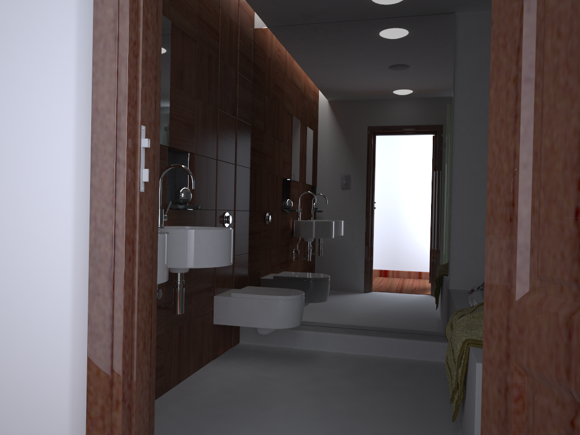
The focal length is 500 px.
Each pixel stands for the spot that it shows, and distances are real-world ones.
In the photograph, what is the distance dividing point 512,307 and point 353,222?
2820mm

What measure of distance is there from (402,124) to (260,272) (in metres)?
1.48

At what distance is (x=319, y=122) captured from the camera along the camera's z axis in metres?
3.62

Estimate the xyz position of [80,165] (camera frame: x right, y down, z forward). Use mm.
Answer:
(-455, -114, 1088)

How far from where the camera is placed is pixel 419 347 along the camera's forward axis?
3.30 metres

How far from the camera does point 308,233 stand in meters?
3.65

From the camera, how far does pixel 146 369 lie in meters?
1.08

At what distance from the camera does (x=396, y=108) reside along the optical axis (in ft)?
11.4

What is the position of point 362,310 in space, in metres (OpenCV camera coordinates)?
(0.51, 0.65, 3.55)

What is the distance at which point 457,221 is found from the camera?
134 inches

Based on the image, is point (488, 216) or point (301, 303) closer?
point (488, 216)

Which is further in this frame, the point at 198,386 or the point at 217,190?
the point at 217,190

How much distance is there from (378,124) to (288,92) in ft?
2.30

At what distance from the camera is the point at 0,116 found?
3.74ft

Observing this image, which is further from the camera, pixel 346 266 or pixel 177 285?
pixel 346 266

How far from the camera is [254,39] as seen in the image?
375 centimetres

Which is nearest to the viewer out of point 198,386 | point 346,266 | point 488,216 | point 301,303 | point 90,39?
point 488,216

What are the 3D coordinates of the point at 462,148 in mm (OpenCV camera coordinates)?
(1167, -469, 3398)

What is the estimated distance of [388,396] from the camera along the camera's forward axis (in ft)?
8.62

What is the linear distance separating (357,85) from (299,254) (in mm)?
1276

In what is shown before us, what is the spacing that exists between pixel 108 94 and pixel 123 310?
0.43 meters

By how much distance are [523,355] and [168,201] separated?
2342mm

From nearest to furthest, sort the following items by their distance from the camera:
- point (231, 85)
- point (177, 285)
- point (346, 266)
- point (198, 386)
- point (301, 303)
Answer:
point (177, 285) < point (198, 386) < point (301, 303) < point (231, 85) < point (346, 266)
